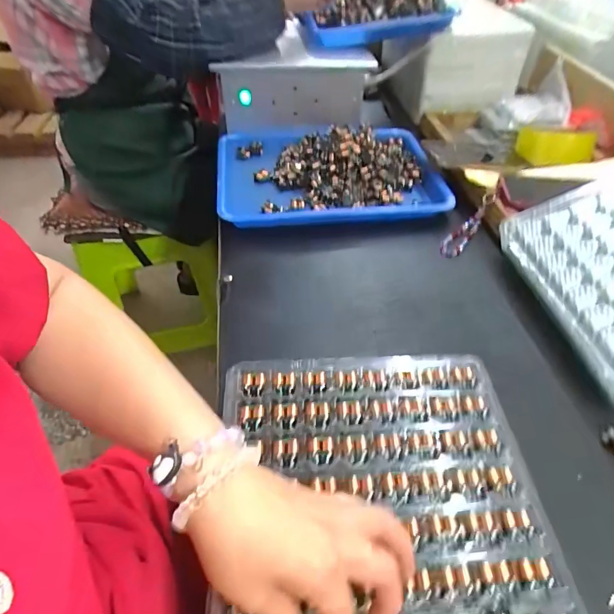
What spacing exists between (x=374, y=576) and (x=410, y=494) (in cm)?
8.6

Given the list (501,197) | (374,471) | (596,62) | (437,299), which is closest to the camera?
(374,471)

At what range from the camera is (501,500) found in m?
0.312

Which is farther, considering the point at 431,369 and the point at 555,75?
the point at 555,75

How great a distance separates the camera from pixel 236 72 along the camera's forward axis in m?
0.664

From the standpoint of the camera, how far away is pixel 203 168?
902mm

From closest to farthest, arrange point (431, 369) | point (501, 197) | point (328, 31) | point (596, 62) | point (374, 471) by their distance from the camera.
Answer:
point (374, 471)
point (431, 369)
point (501, 197)
point (328, 31)
point (596, 62)

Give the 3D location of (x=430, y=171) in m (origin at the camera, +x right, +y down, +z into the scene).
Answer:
(0.189, -0.208, 0.640)

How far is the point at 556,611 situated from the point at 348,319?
0.977 feet

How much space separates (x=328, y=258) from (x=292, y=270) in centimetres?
5.0

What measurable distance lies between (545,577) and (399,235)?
0.401 m

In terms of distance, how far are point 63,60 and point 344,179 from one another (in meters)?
0.522

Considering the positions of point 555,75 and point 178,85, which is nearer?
point 555,75

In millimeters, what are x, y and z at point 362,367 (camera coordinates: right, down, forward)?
(52, 56, 391)

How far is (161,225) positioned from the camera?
0.922 meters

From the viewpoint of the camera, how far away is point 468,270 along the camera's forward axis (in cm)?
53.2

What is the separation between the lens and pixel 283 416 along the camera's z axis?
35.7 centimetres

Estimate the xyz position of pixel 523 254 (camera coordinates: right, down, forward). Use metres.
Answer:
(0.252, -0.061, 0.483)

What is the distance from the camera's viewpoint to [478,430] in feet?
1.149

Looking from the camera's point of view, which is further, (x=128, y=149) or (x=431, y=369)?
(x=128, y=149)

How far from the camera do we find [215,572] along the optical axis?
0.711 ft

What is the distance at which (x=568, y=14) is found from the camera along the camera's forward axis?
0.792m

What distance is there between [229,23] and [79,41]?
0.255 m
